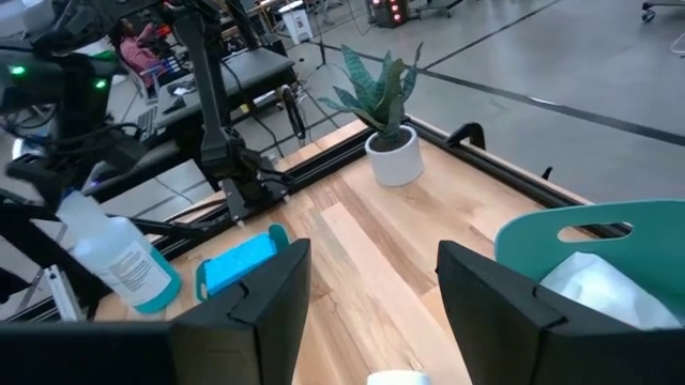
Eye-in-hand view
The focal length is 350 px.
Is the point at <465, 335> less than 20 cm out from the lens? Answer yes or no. yes
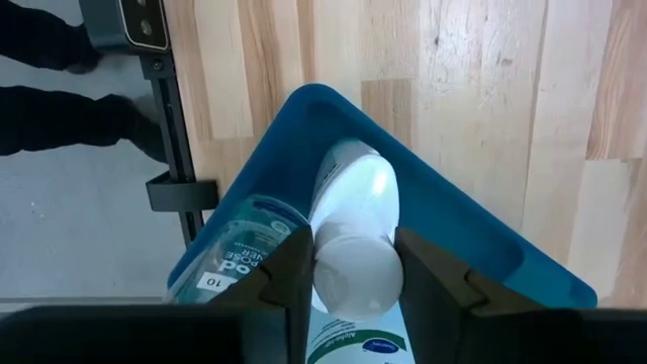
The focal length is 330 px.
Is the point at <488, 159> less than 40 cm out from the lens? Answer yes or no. yes
